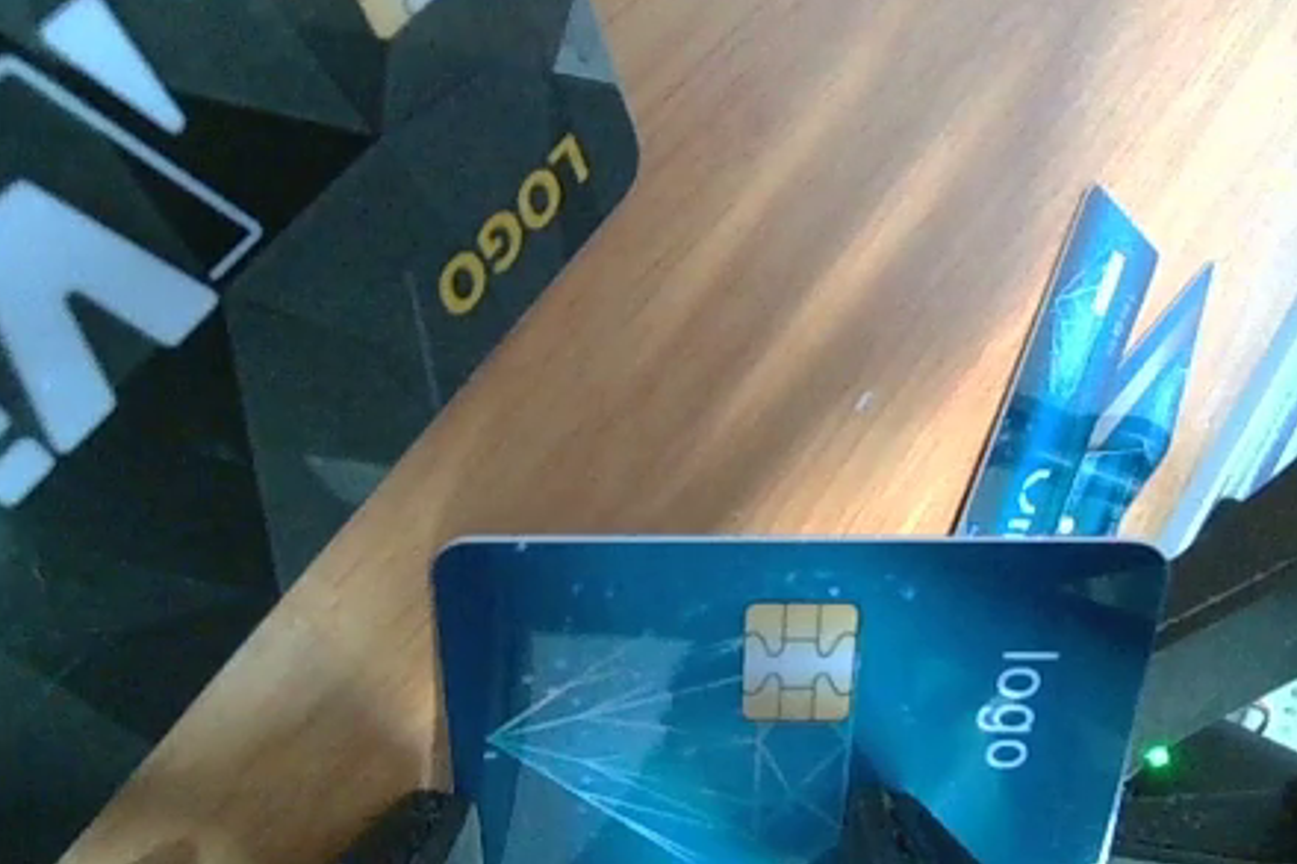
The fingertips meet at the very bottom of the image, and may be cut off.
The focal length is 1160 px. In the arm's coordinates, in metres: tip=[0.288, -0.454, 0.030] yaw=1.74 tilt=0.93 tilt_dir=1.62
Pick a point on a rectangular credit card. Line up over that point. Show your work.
Rectangular credit card: at (670, 703)
Going straight down, the gripper lands at: (642, 841)
Error right in the image ≈ 0.005 m
Error up in the image ≈ 0.011 m
Image right, in the arm's axes = (cos(yaw), sin(yaw)) = (cos(1.74), sin(1.74)) = (-0.168, 0.986)
Image up, in the arm's axes = (-sin(yaw), cos(yaw)) = (-0.986, -0.168)
Move = error right × image right + error up × image up = 0.005 × (-0.168, 0.986) + 0.011 × (-0.986, -0.168) = (-0.012, 0.003) m
New position = tip + move = (0.288, -0.454) + (-0.012, 0.003) = (0.276, -0.451) m
Distance to move = √((-0.012)² + 0.003²) = 0.012 m
Lined up to begin with (within 0.02 m)? 0.012 < 0.02, so yes
